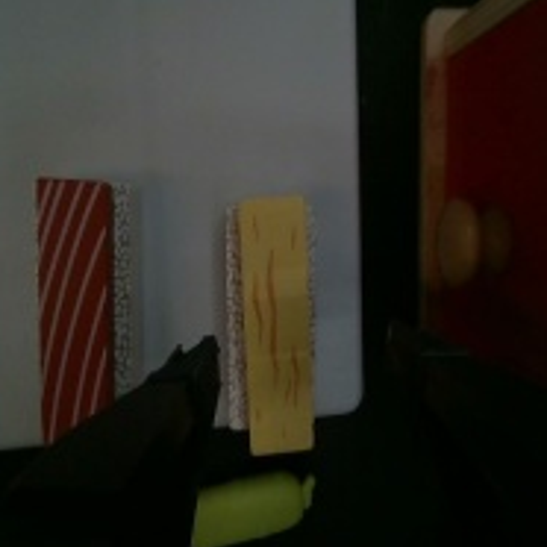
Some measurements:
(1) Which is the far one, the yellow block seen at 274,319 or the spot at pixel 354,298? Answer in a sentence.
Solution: I'd go with the spot at pixel 354,298.
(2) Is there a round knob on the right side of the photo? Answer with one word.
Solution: Yes
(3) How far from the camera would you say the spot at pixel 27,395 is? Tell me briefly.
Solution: About 20.6 cm from the camera.
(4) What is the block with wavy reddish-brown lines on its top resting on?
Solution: It is resting on a speckled piece on the pale board.
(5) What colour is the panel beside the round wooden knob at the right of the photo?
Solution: Dark red
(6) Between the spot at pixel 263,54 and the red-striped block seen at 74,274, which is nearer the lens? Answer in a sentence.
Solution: It looks like the red-striped block seen at 74,274 is nearer.
